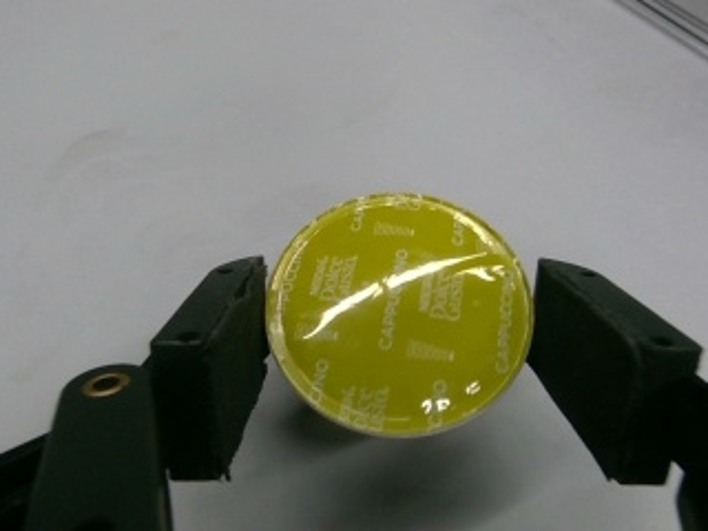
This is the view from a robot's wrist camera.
**Question:** depth from camera for the coffee capsule at (399, 313)
Tell me briefly.
**Answer:** It's about 0.091 m away.

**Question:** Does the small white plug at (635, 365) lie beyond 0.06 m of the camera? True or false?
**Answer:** I can't answer that: there isn't a small white plug in the photo.

